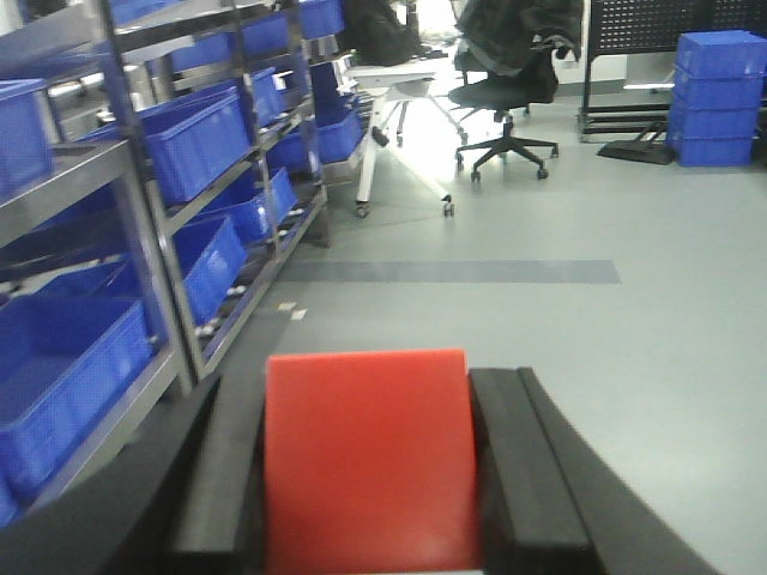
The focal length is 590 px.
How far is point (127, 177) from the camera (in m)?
1.19
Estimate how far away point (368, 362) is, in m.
0.09
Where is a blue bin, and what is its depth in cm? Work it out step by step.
Pixel: (25, 150)
Endpoints: (26, 80), (26, 182)
Span in pixels = 182 - 80 = 102 px
Physical span ≈ 16.3 cm
Depth = focal length * physical span / span in pixels = 590 * 16.3 / 102 = 94.3 cm
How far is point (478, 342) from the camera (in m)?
1.94
